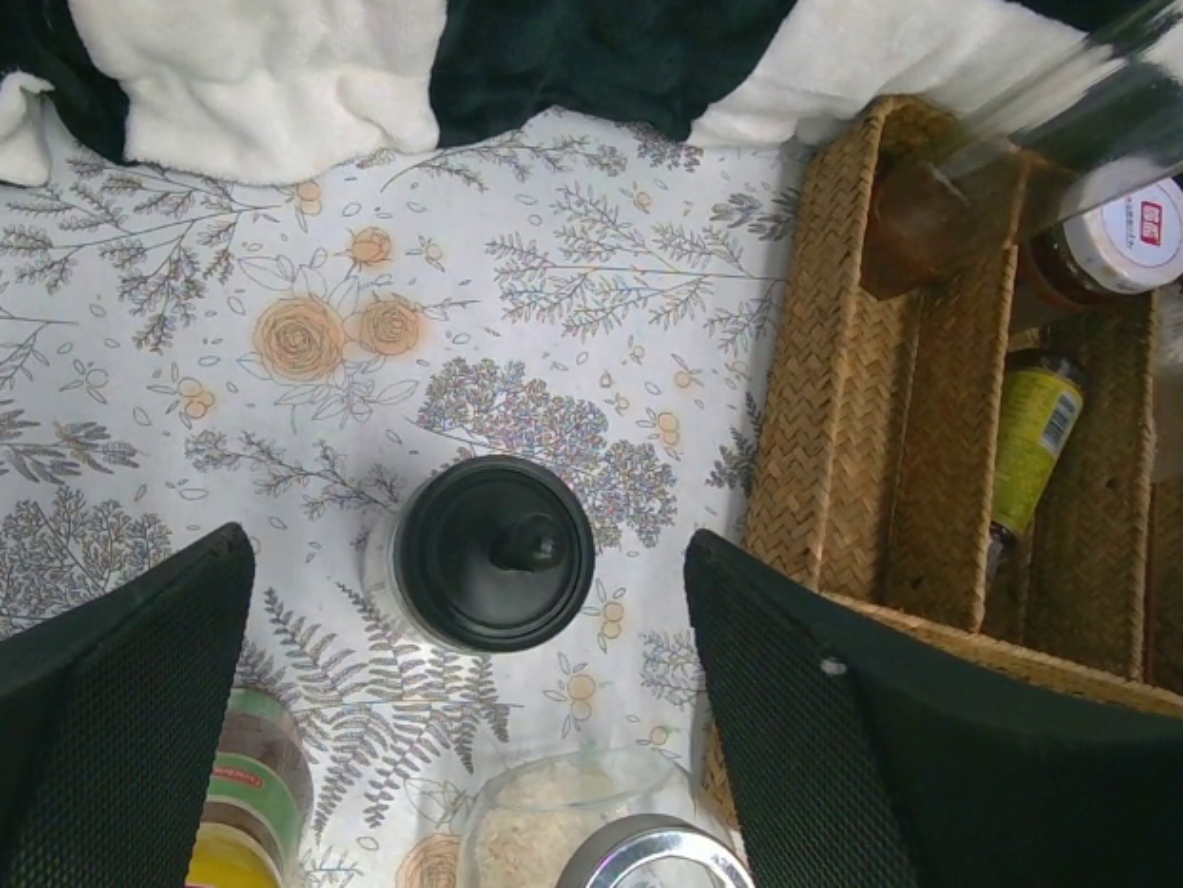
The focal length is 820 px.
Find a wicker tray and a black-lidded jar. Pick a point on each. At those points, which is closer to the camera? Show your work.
Wicker tray: pixel (1104, 620), depth ≈ 37.5 cm
Black-lidded jar: pixel (482, 554), depth ≈ 24.7 cm
Depths: 24.7 < 37.5
Closer: black-lidded jar
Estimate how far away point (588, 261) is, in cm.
40.6
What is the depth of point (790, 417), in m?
0.373
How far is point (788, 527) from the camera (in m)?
0.351
